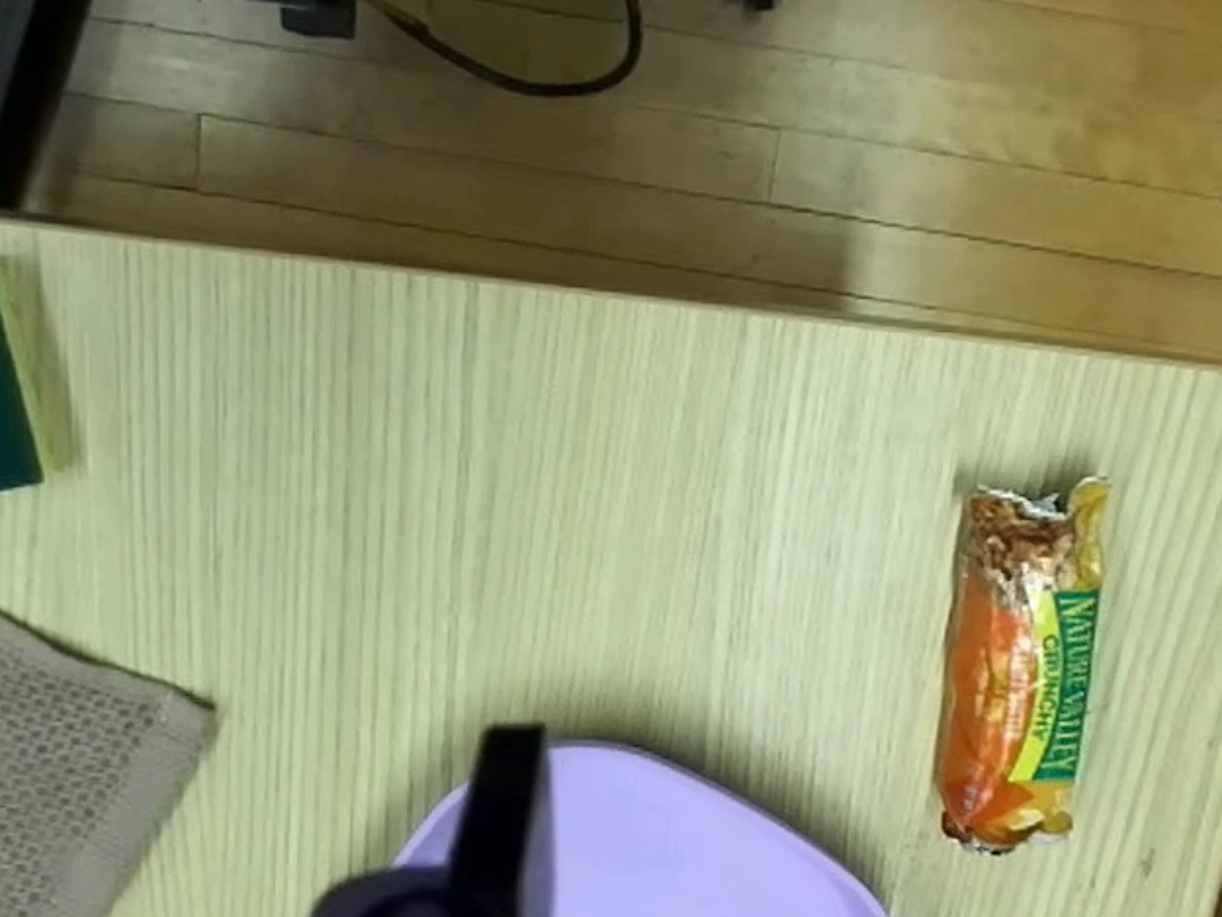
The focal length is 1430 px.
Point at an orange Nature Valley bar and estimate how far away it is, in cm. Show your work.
Pixel: (1017, 677)
Edge pixels: (998, 853), (1037, 495)
Size in pixels = √((1037 − 998)² + (853 − 495)²) = 360 px
Actual size ≈ 12.2 cm
Depth = focal length × actual size ÷ size in pixels = 1430 × 12.2 ÷ 360 = 48.5 cm
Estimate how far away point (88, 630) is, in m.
0.477
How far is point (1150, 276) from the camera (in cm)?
115.1
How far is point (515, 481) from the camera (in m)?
0.463
